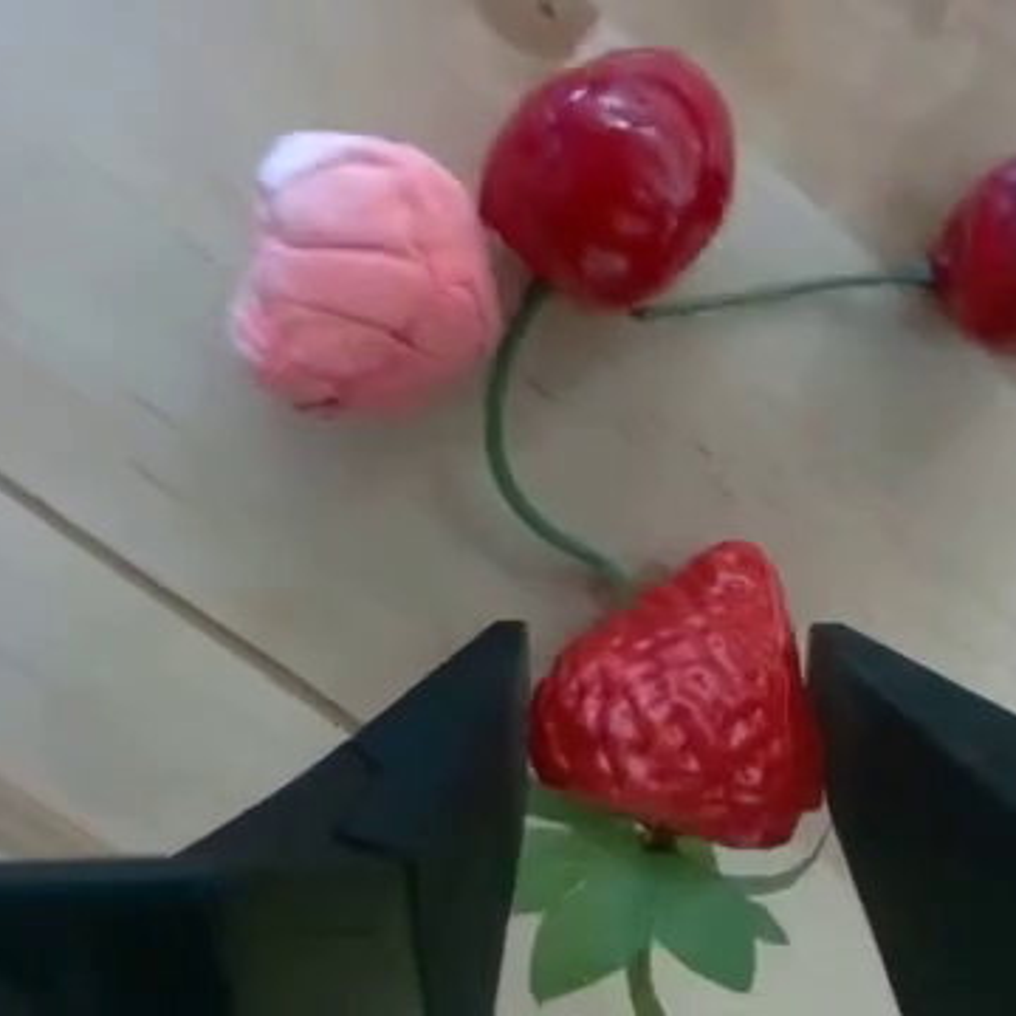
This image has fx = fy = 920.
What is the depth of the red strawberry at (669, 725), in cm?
9.8
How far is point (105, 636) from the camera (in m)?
0.115
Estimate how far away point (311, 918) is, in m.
0.039
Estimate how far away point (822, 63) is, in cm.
10.1
